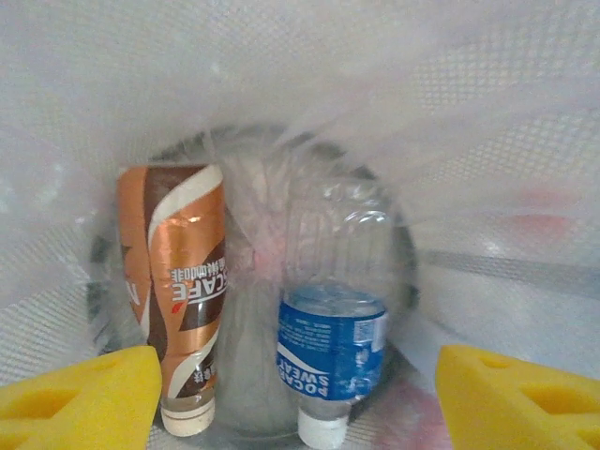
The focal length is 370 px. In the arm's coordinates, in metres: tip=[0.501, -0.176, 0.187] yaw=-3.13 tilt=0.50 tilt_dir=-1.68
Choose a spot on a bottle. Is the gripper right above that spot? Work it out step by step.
Bottle: at (172, 205)
Spot straight below the gripper: (281, 295)
Gap right in the image ≈ -0.059 m
Gap up in the image ≈ 0.052 m
Image right, in the arm's axes = (cos(yaw), sin(yaw)) = (cos(-3.13), sin(-3.13)) = (-1.000, -0.012)
Image up, in the arm's axes = (-sin(yaw), cos(yaw)) = (0.012, -1.000)
Move = gap right * image right + gap up * image up = -0.059 * (-1.000, -0.012) + 0.052 * (0.012, -1.000) = (0.060, -0.051) m
Target = tip + move = (0.501, -0.176) + (0.060, -0.051) = (0.561, -0.227) m
Length of the move = sqrt(0.060^2 + (-0.051)^2) = 0.079 m
Lined up (within 0.02 m)? 0.079 >= 0.02, so no
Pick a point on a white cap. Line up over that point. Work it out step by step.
White cap: at (322, 435)
Spot straight below the gripper: (281, 295)
Gap right in the image ≈ 0.022 m
Gap up in the image ≈ -0.081 m
Image right, in the arm's axes = (cos(yaw), sin(yaw)) = (cos(-3.13), sin(-3.13)) = (-1.000, -0.012)
Image up, in the arm's axes = (-sin(yaw), cos(yaw)) = (0.012, -1.000)
Move = gap right * image right + gap up * image up = 0.022 * (-1.000, -0.012) + (-0.081) * (0.012, -1.000) = (-0.023, 0.081) m
Target = tip + move = (0.501, -0.176) + (-0.023, 0.081) = (0.478, -0.095) m
Length of the move = sqrt((-0.023)^2 + 0.081^2) = 0.084 m
Lined up before the move (within 0.02 m)? 0.084 >= 0.02, so no
